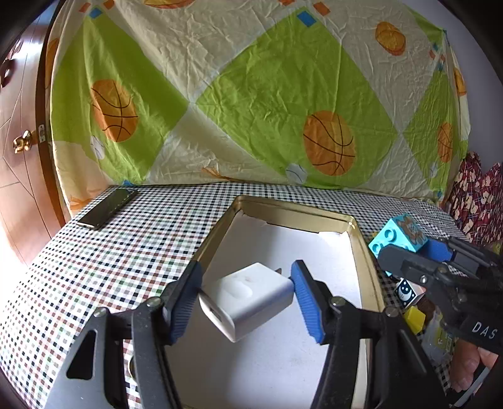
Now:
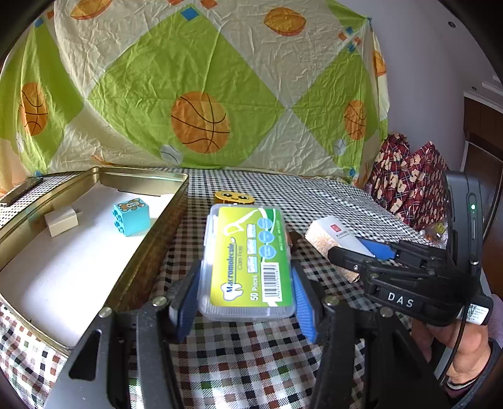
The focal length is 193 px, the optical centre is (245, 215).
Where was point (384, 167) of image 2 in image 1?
[462, 188]
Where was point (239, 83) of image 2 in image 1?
[364, 106]
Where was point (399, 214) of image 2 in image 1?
[469, 234]
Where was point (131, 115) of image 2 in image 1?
[258, 129]
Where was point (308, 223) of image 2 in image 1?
hidden
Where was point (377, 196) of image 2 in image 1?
[455, 216]
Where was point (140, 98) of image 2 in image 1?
[269, 111]
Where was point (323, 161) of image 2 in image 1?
[420, 184]
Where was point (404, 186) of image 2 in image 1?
[476, 207]
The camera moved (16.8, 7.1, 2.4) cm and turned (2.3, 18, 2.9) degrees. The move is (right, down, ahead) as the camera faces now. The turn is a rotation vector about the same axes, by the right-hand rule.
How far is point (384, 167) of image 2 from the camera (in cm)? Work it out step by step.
In image 1: (462, 188)
Lens distortion: too large to triangulate
Depth by eye ~ 68.9 cm
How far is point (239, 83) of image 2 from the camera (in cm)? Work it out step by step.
In image 1: (364, 106)
Lens distortion: too large to triangulate
Depth by eye ~ 40.3 cm
